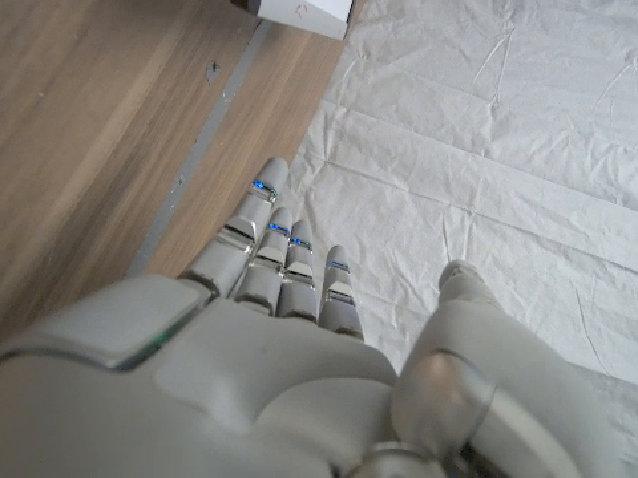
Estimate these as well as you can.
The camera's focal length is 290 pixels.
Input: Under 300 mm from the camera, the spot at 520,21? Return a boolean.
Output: False
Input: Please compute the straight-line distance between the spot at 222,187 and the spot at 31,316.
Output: ~194 mm
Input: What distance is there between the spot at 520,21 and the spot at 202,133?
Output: ~756 mm
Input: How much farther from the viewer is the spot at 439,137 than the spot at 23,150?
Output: ~420 mm
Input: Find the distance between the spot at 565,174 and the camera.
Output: ~550 mm
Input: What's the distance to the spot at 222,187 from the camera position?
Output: ~344 mm
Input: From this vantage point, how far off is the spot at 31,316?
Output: ~184 mm
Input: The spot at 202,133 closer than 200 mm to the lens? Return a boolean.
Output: False
